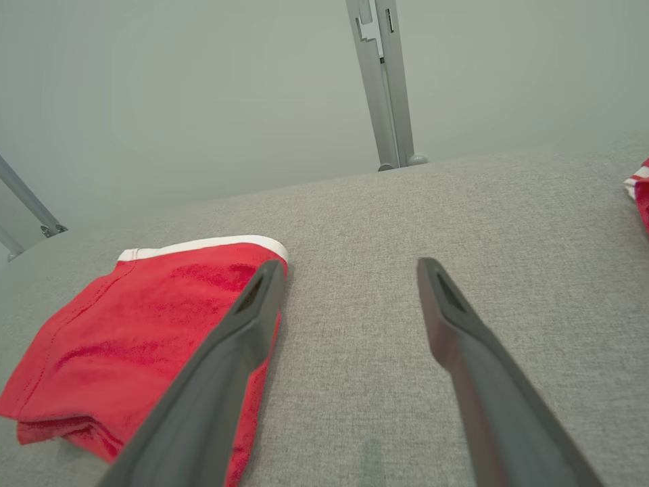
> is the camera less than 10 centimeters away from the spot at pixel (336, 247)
no
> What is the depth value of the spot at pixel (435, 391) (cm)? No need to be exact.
18 centimeters
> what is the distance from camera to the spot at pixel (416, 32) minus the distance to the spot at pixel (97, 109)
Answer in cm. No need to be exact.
-20 centimeters
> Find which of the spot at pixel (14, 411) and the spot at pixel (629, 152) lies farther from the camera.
the spot at pixel (629, 152)
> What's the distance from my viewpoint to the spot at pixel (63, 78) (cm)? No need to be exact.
71 centimeters
